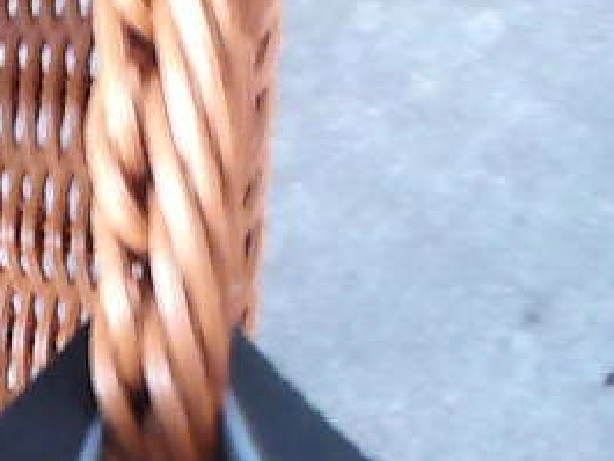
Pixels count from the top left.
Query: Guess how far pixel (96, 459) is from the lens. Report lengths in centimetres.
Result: The camera is 10.1 centimetres from pixel (96, 459).
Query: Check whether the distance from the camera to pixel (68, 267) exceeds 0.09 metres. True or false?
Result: True
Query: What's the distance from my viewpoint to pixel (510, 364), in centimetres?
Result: Around 29.9 centimetres.
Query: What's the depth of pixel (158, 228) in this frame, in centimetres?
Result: About 9.5 centimetres.
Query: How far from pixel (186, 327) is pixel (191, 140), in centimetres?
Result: Around 1.7 centimetres, point to point.
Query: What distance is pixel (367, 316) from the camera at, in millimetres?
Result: Pixel (367, 316) sits about 309 millimetres away.
